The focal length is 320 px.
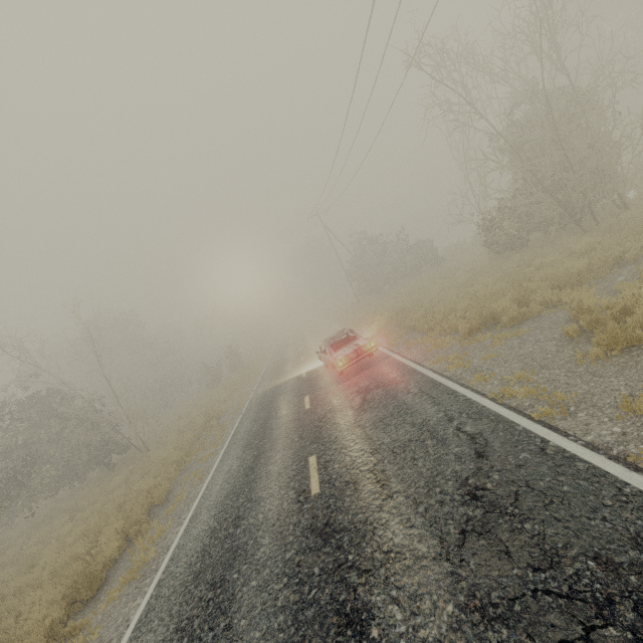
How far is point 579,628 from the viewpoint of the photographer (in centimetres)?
250

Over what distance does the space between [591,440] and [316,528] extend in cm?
409

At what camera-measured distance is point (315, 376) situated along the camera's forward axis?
14.7 metres

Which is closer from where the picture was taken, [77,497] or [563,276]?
[563,276]

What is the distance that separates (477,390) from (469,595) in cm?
441

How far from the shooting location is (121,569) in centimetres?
781

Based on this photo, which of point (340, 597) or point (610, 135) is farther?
point (610, 135)

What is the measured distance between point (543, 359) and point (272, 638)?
6.74 m

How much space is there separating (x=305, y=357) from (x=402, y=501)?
55.0 ft

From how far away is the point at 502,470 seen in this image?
14.2 ft

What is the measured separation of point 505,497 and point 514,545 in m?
0.65

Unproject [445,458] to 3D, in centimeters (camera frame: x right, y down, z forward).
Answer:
(197, 218, 511)

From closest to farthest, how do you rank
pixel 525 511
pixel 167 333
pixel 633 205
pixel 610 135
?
pixel 525 511
pixel 610 135
pixel 633 205
pixel 167 333

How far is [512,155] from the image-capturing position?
16.6 meters

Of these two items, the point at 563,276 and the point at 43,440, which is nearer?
the point at 563,276

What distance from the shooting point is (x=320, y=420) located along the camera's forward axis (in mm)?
9281

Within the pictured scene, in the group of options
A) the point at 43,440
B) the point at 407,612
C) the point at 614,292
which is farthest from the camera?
the point at 43,440

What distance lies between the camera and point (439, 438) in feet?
18.7

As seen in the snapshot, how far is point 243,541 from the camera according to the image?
5.80 m

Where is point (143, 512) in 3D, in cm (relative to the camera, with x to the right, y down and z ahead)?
(-542, 581, 977)

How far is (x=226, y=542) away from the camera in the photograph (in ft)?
20.0

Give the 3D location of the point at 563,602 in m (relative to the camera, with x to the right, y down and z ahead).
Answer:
(2.03, 2.36, 2.70)

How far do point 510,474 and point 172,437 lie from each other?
61.6ft
